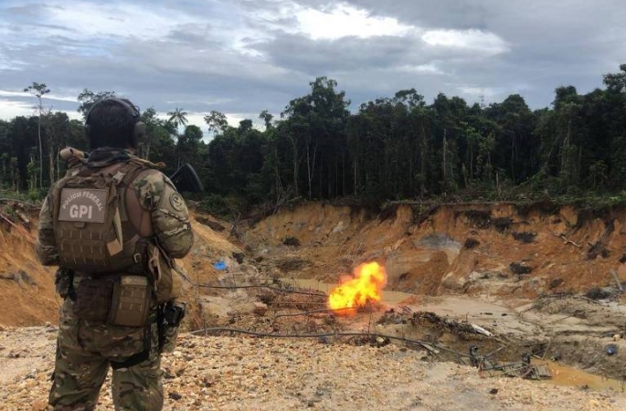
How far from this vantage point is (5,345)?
279 inches

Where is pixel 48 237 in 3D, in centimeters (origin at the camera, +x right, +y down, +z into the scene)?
(-163, 20, 303)

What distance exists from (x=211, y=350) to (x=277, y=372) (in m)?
1.12

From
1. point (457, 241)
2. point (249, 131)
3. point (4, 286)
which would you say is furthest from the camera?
point (249, 131)

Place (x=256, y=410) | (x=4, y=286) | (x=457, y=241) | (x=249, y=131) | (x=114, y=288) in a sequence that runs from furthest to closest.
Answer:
1. (x=249, y=131)
2. (x=457, y=241)
3. (x=4, y=286)
4. (x=256, y=410)
5. (x=114, y=288)

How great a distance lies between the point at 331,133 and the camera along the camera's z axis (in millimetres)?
35188

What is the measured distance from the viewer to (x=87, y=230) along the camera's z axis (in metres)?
2.75

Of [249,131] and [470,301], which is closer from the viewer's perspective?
[470,301]

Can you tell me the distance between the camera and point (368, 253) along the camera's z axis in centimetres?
2620

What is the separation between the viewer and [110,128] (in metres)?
3.05

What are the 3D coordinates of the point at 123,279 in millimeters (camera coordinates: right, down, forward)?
(-1092, 425, 2830)

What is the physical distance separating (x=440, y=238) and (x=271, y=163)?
1599cm

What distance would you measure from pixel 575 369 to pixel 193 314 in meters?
10.8

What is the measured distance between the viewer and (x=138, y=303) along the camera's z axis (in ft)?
9.31

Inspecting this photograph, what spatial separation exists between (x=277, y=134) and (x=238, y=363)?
30663 millimetres

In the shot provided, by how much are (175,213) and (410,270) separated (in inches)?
855

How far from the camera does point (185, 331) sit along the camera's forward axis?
1346 cm

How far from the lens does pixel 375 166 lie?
31.9 metres

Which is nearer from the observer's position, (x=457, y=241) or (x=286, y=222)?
(x=457, y=241)

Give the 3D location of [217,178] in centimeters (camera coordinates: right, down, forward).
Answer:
(-810, -228, 4138)

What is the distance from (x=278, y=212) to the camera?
3475cm

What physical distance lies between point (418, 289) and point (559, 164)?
40.1 ft

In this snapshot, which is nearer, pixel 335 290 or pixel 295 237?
pixel 335 290
